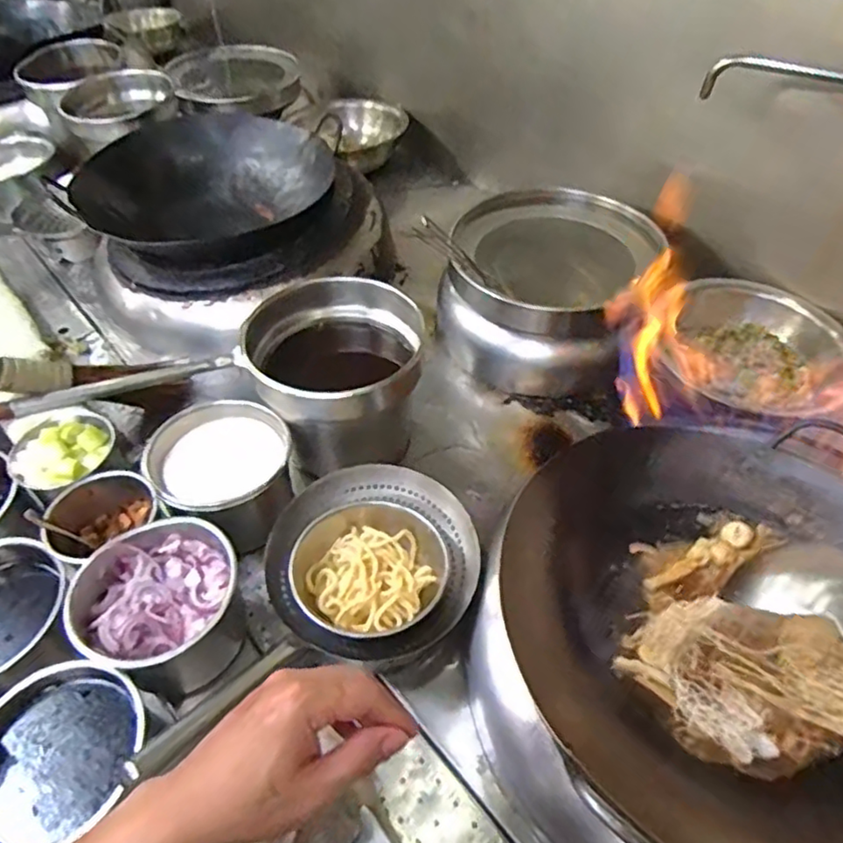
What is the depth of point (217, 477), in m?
0.745
